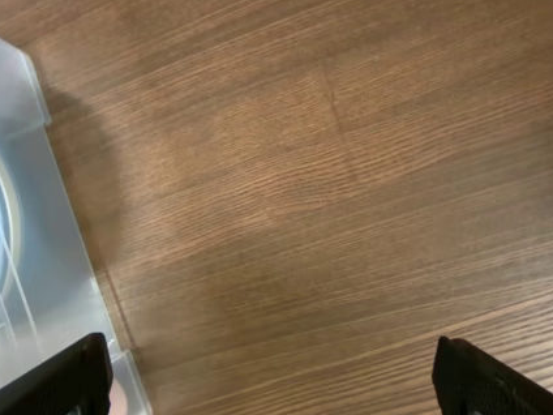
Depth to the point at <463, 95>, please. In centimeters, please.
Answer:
31.0 centimeters
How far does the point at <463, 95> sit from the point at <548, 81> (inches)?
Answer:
2.4 inches
